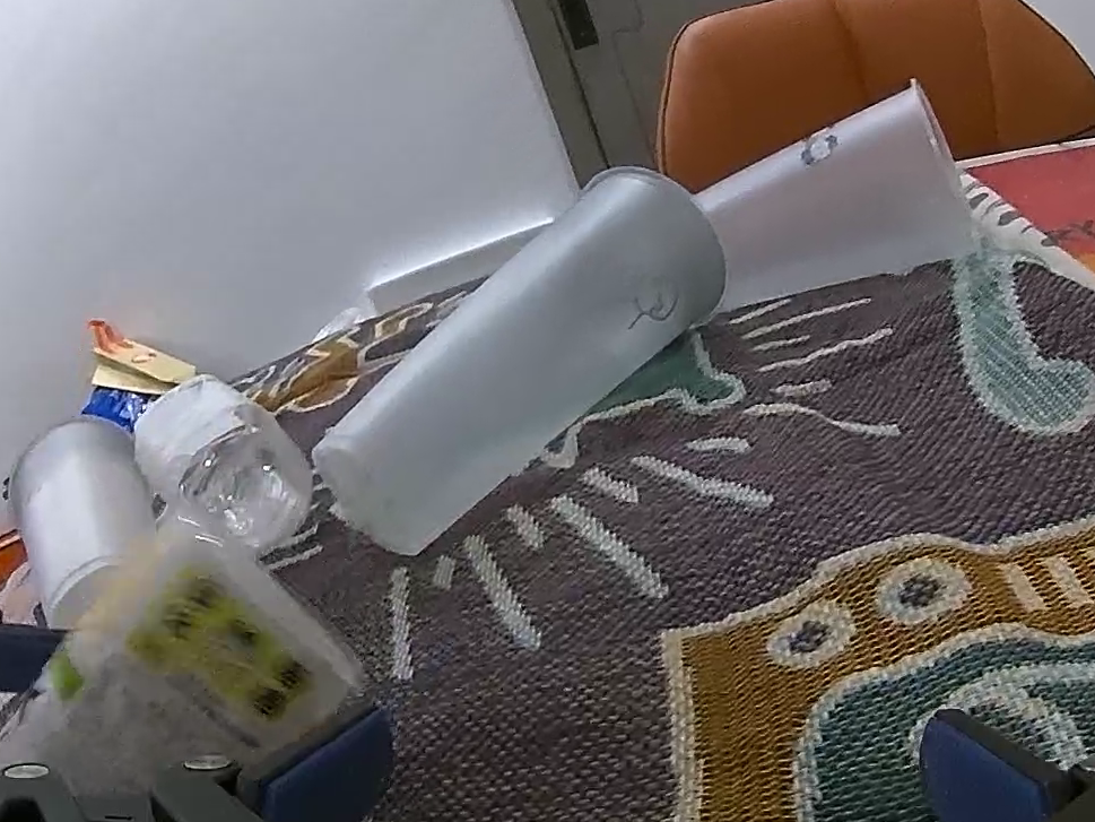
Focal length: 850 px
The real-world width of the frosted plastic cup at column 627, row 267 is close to 0.065 m.
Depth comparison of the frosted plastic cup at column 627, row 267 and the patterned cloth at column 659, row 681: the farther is the frosted plastic cup.
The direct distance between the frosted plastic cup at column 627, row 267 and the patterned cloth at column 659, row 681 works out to 0.188 m.
